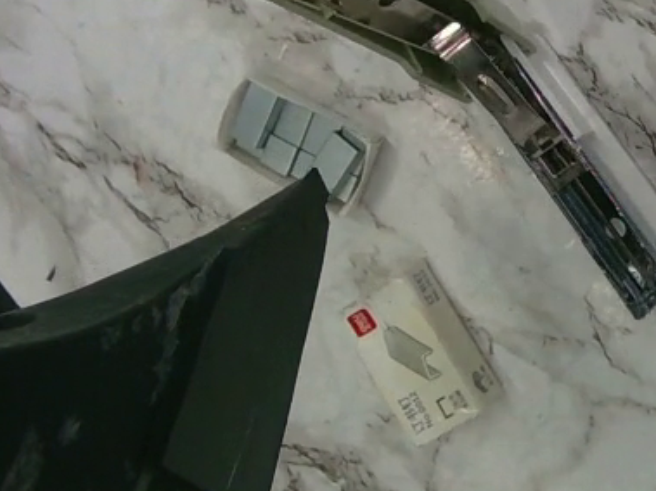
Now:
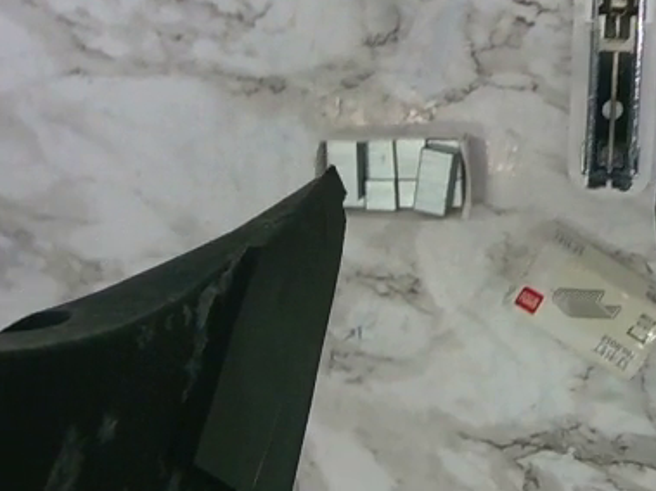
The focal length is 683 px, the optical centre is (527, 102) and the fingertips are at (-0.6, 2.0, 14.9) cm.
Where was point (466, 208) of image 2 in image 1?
[348, 206]
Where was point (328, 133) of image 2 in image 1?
[259, 75]
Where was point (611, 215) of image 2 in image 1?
[481, 281]
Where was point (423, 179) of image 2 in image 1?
[321, 160]
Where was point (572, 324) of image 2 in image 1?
[390, 365]
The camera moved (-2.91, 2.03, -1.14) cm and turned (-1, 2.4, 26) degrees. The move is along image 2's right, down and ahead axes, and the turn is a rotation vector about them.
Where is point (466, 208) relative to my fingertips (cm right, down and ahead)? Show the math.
Match in image 1: (348, 206)
Lens distortion: small
Corrected for the turn = (348, 206) rotated by (1, -2.4, -26) degrees = (381, 270)
Disparity in x = 381 - 466 = -85 px
Pixels from centre = 381 - 527 = -146 px
Depth = (focal length · move right - pixels from centre · move ahead) / disparity = (683 · (-2.91) - (-146) · (-1.14)) / (-85) = (-1987.53 - 166.44) / (-85) = -2153.97 / (-85) = 25.3 cm
Right of the camera = (x - centre x) · depth / focal length = (466 - 527) · 25.3 / 683 = -2.3 cm
Down from the camera = (y - centre y) · depth / focal length = (208 - 102) · 25.3 / 683 = 3.9 cm
From the fingertips = (right, down, depth) - fingertips = (-2.3, 3.9, 25.3) - (-0.6, 2.0, 14.9) = (-1.7, 1.9, 10.4) cm
Between the fingers? no
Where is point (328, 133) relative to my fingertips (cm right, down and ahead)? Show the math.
Match in image 1: (259, 75)
Lens distortion: small
Corrected for the turn = (259, 75) rotated by (1, -2.4, -26) degrees = (240, 192)
Disparity in x = 240 - 328 = -88 px
Pixels from centre = 240 - 527 = -287 px
Depth = (focal length · move right - pixels from centre · move ahead) / disparity = (683 · (-2.91) - (-287) · (-1.14)) / (-88) = (-1987.53 - 327.18) / (-88) = -2314.71 / (-88) = 26.3 cm
Right of the camera = (x - centre x) · depth / focal length = (328 - 527) · 26.3 / 683 = -7.7 cm
Down from the camera = (y - centre y) · depth / focal length = (133 - 102) · 26.3 / 683 = 1.2 cm
From the fingertips = (right, down, depth) - fingertips = (-7.7, 1.2, 26.3) - (-0.6, 2.0, 14.9) = (-7.1, -0.8, 11.4) cm
Between the fingers? no
